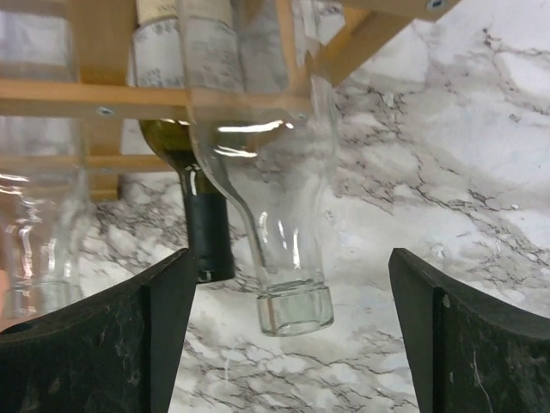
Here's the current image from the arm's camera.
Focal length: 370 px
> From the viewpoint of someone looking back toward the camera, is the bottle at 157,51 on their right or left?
Right.
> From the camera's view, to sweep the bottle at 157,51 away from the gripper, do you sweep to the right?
No.
